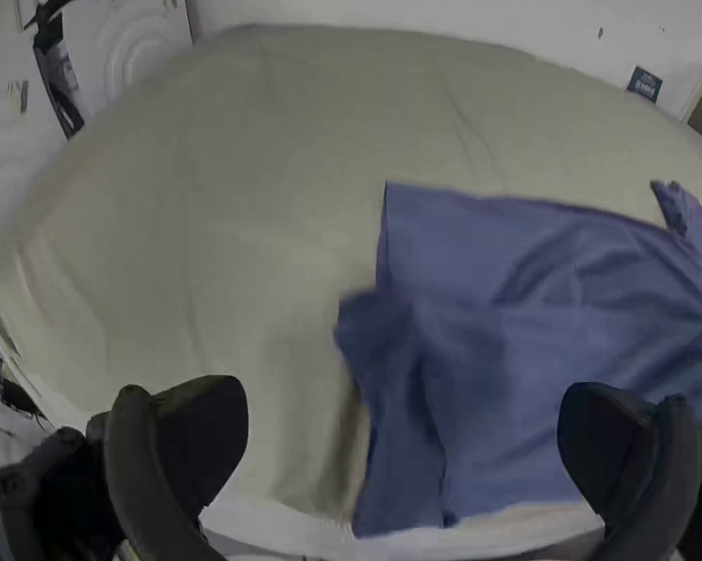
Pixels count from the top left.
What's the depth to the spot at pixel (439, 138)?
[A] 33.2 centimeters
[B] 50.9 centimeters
[A] 33.2 centimeters

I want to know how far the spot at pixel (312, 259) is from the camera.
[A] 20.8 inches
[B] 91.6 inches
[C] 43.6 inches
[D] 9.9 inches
[D] 9.9 inches

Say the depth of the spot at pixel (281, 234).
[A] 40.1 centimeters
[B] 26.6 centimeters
[B] 26.6 centimeters

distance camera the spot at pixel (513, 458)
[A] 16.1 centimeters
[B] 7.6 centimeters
[A] 16.1 centimeters

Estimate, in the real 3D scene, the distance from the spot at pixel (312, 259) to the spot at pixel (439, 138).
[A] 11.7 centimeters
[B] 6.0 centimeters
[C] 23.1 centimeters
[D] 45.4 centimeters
[C] 23.1 centimeters

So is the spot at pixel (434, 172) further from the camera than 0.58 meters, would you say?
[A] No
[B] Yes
[A] No

